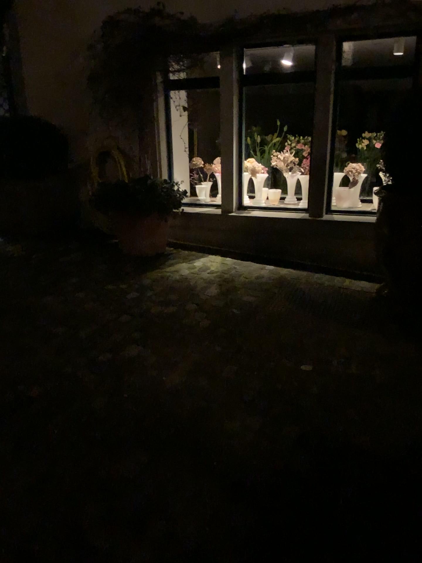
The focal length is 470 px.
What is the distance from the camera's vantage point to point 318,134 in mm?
3859

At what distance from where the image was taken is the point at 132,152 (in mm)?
4527

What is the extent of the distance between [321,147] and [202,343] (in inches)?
82.8

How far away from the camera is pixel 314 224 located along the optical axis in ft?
13.3

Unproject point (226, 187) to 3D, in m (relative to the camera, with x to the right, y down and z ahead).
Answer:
(0.15, -0.82, 4.32)

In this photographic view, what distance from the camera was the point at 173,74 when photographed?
389cm

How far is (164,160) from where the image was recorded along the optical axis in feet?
14.7

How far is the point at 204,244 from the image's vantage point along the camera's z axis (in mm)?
4434

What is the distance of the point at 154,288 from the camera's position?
349 centimetres

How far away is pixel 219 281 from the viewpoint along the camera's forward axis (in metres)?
3.66

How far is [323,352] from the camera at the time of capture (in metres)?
2.67

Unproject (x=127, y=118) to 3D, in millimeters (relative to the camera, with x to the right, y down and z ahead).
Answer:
(-755, -1430, 4270)

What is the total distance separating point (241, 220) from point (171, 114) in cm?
111

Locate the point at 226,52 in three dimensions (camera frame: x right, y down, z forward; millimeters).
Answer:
(136, -1863, 3912)
